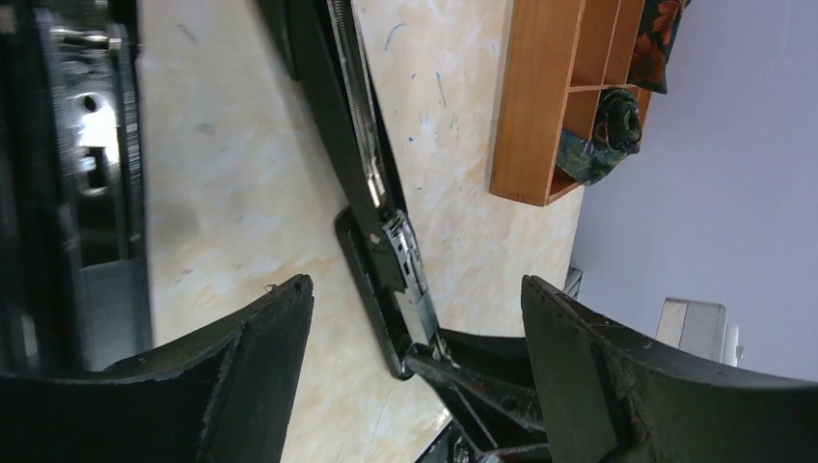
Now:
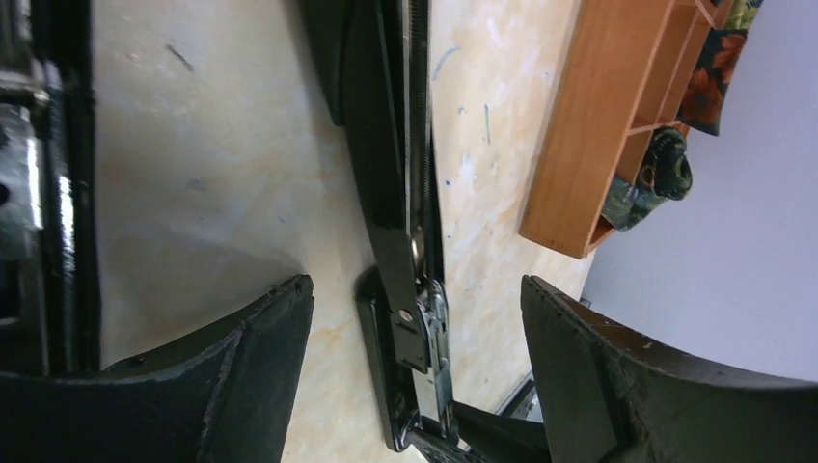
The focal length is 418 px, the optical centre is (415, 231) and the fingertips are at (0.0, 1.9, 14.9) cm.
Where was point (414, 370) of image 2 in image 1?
[395, 293]
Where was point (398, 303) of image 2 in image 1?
[369, 230]
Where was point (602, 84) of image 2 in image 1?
[541, 50]
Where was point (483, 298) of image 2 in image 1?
[463, 251]
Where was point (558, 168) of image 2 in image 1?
[514, 128]
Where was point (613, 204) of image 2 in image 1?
[571, 159]
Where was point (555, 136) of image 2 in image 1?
[509, 101]
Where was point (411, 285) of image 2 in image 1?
[375, 212]
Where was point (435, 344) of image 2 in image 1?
[411, 270]
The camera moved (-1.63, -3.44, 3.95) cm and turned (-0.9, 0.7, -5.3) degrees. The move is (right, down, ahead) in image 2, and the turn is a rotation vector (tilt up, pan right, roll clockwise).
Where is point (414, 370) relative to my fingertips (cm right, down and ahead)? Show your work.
Same point in image 1: (395, 293)
Lens distortion: small
Corrected for the turn = (395, 293) rotated by (0.9, -0.7, 5.3) degrees = (385, 284)
Parallax in y = 284 - 370 = -86 px
Pixels from centre = 284 - 231 = 53 px
Depth = (focal length × move down - pixels from centre × move ahead) / parallax = (418 × (-3.44) - 53 × 3.95) / (-86) = (-1437.92 - 209.35) / (-86) = -1647.27 / (-86) = 19.2 cm
Right of the camera = (x - centre x) × depth / focal length = (414 - 415) × 19.2 / 418 = 0.0 cm
Down from the camera = (y - centre y) × depth / focal length = (370 - 231) × 19.2 / 418 = 6.4 cm
From the fingertips = (right, down, depth) - fingertips = (0.0, 6.4, 19.2) - (0.0, 1.9, 14.9) = (0.0, 4.5, 4.3) cm
Between the fingers? no
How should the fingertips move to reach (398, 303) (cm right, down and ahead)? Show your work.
Same point in image 1: (369, 230)
Lens distortion: small
Corrected for the turn = (369, 230) rotated by (0.9, -0.7, 5.3) degrees = (364, 219)
Parallax in y = 219 - 303 = -84 px
Pixels from centre = 219 - 231 = -12 px
Depth = (focal length × move down - pixels from centre × move ahead) / parallax = (418 × (-3.44) - (-12) × 3.95) / (-84) = (-1437.92 - (-47.4)) / (-84) = -1390.52 / (-84) = 16.6 cm
Right of the camera = (x - centre x) × depth / focal length = (398 - 415) × 16.6 / 418 = -0.7 cm
Down from the camera = (y - centre y) × depth / focal length = (303 - 231) × 16.6 / 418 = 2.9 cm
From the fingertips = (right, down, depth) - fingertips = (-0.7, 2.9, 16.6) - (0.0, 1.9, 14.9) = (-0.7, 1.0, 1.7) cm
Between the fingers? maybe
